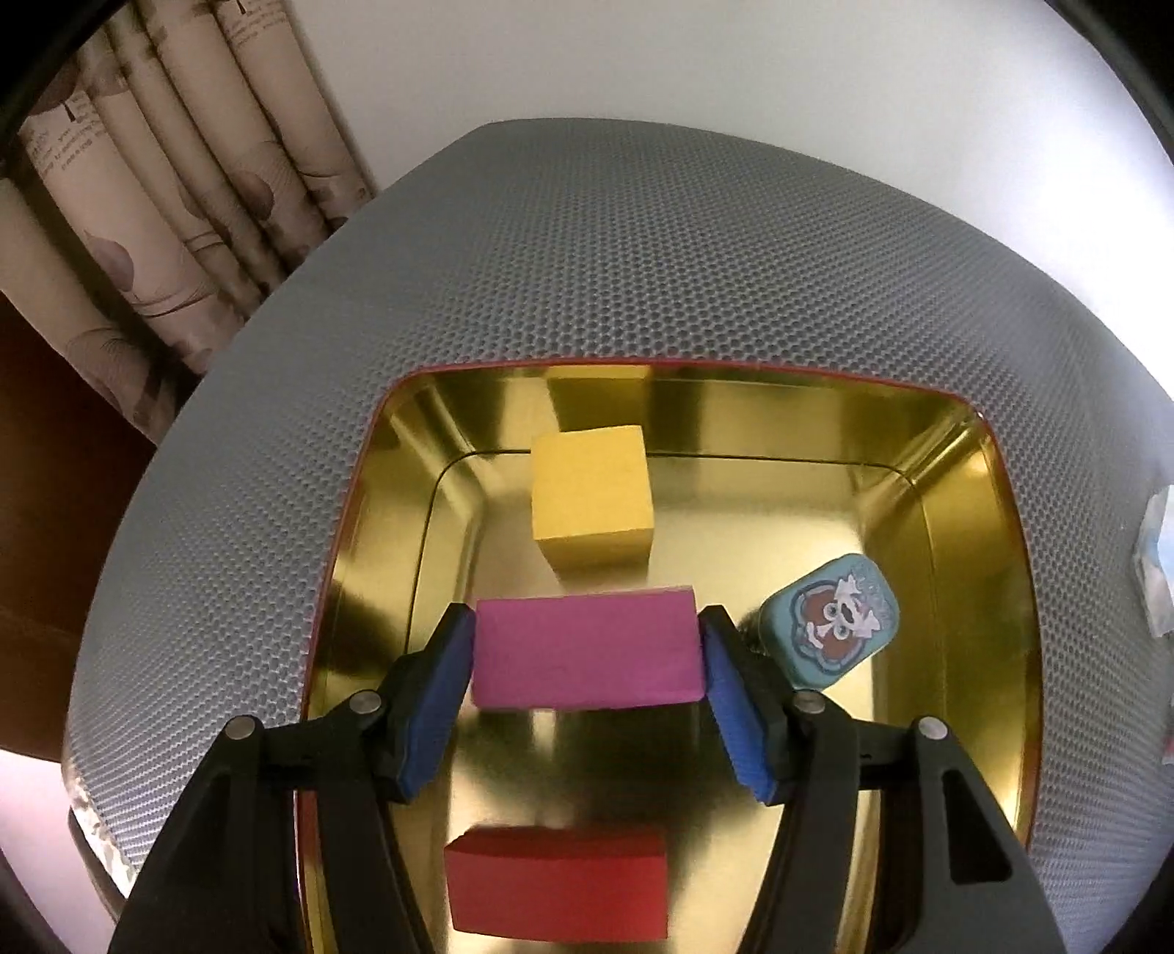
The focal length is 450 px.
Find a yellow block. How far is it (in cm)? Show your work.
Location: (593, 494)
Edges: (532, 504), (650, 492)
Size in pixels = sqrt((650 - 532)^2 + (504 - 492)^2) = 119 px
Physical size: about 3.0 cm
Depth = focal length * physical size / size in pixels = 450 * 3.0 / 119 = 11.3 cm
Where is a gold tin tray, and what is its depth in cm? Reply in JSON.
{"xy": [776, 472], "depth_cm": 14.7}
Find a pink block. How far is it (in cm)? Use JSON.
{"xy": [609, 650], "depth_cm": 11.0}
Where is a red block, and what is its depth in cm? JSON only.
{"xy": [596, 866], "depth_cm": 8.7}
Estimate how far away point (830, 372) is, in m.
0.11
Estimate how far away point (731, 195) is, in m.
0.24
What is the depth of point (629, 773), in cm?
11.7
